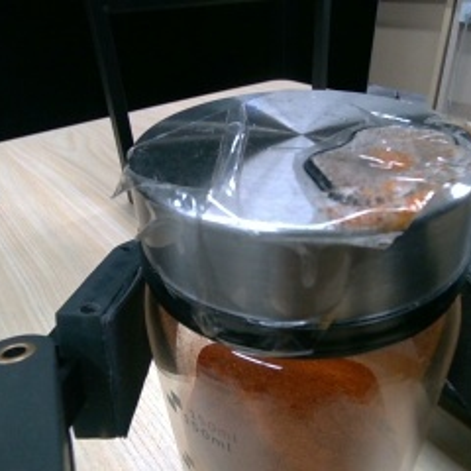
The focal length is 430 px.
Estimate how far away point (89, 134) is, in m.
0.500
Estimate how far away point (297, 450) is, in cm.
6.6
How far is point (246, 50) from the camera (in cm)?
106.0
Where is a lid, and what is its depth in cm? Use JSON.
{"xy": [307, 189], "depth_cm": 5.8}
